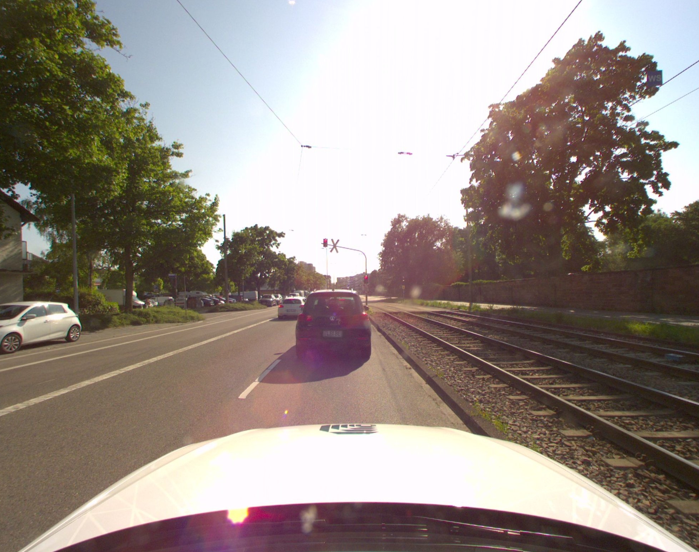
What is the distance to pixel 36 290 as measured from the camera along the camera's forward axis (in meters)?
26.4

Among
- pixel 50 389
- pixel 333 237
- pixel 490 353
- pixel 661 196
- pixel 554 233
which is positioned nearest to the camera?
pixel 50 389

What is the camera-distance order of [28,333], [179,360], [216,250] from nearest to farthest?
[179,360], [28,333], [216,250]

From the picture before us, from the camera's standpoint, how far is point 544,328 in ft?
42.2

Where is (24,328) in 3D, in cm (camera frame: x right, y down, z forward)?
(-1049, 168, 1085)

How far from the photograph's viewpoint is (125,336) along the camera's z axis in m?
14.7

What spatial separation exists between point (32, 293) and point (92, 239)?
23.5 ft

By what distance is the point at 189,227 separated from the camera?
71.1 ft

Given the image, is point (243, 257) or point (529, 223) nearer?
point (529, 223)

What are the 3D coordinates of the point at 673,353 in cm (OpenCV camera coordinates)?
(684, 163, 736)

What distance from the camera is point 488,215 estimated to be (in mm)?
24261

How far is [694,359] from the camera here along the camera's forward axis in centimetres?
727

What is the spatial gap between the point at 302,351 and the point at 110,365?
4.34m

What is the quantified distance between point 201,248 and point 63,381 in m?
19.1

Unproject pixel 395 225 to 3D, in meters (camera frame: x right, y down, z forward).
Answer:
(9.50, -10.38, 73.76)

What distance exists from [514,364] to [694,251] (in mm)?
75829

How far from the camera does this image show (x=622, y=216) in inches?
864

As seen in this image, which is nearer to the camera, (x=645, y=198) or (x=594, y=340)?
(x=594, y=340)

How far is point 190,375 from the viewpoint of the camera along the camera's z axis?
635 cm

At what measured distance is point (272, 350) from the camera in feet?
30.6

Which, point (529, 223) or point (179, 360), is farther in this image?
point (529, 223)

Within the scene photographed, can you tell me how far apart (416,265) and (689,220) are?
47433 mm

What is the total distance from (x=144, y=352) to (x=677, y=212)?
277 ft
